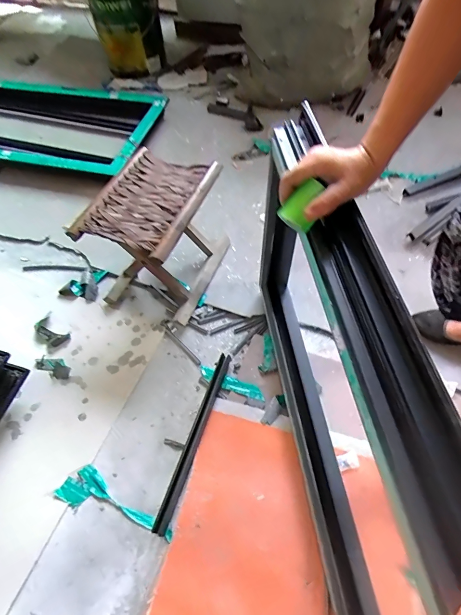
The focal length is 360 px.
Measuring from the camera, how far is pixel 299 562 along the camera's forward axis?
65.1 cm

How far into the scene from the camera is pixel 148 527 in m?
0.704

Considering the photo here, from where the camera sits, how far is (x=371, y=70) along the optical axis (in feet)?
4.977

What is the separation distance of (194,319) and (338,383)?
0.395 m

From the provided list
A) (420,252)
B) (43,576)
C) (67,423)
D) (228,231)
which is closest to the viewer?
(43,576)

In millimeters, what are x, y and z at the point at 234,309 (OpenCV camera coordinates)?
(10, 6, 971)

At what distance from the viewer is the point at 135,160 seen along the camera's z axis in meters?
0.885

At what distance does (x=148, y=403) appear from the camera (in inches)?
33.39

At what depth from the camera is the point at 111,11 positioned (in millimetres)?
1293

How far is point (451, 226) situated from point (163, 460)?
69.4 centimetres

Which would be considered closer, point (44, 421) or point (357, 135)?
point (44, 421)

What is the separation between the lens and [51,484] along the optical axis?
0.761 meters

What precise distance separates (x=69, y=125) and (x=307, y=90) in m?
0.927

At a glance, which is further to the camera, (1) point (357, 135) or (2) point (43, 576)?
(1) point (357, 135)

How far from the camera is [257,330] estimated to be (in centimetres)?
92.6

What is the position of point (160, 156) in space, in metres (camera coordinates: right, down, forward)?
(-0.252, -0.546, 1.298)

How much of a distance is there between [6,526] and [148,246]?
24.61 inches

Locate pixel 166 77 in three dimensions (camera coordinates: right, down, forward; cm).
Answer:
(-28.3, -102.3, 159.9)

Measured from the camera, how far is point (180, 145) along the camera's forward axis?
1.344 m

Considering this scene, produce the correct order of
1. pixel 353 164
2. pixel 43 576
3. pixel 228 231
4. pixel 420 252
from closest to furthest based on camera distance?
pixel 353 164 < pixel 43 576 < pixel 420 252 < pixel 228 231

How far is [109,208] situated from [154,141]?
0.624 m

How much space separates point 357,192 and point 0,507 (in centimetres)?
86.6

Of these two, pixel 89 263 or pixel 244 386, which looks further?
pixel 89 263
